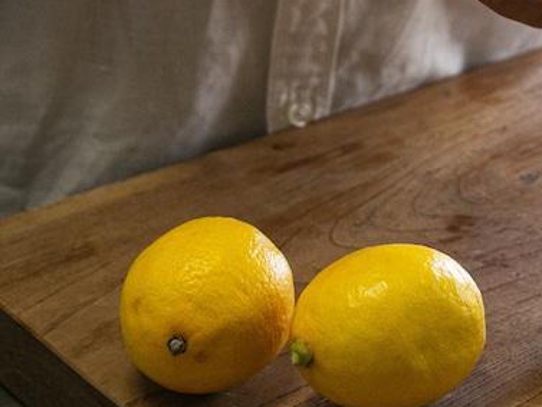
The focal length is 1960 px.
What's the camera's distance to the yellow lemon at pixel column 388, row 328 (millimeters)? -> Around 714 mm
